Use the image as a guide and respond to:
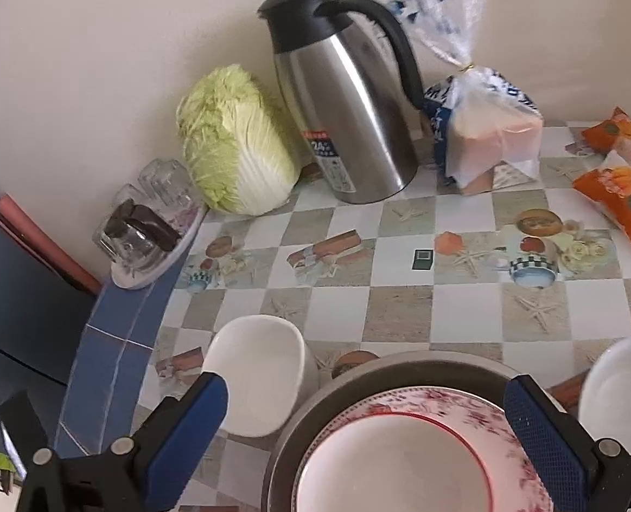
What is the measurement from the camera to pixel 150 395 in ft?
1.29

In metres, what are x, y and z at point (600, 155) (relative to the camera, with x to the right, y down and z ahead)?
(0.360, -0.141, 0.299)

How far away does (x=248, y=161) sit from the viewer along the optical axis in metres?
0.39

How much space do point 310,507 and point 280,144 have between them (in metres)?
0.39

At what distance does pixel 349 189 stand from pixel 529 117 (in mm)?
230

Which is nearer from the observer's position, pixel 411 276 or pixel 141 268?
pixel 411 276

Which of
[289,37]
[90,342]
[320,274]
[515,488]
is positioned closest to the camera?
[515,488]

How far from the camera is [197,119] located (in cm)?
35.2

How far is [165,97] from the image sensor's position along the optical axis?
1.678 feet

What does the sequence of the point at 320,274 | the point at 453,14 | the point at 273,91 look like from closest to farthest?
the point at 453,14
the point at 320,274
the point at 273,91

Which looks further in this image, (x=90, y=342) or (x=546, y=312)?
(x=90, y=342)

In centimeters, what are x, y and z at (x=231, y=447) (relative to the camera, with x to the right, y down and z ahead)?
(-9.5, 19.9, 30.2)

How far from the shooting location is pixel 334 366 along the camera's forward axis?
0.31 m

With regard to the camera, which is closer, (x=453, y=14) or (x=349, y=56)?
(x=453, y=14)

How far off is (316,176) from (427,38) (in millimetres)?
281

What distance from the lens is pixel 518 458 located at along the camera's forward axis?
0.16 metres

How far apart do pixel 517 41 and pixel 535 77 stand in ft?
0.19

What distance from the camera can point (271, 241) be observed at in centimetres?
45.2

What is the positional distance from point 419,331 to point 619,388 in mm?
190

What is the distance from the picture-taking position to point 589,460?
0.149 feet

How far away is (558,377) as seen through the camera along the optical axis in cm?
20.8

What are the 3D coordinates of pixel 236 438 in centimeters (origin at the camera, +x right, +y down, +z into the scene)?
(-8.9, 18.8, 30.7)

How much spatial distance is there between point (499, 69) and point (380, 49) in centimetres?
17.9
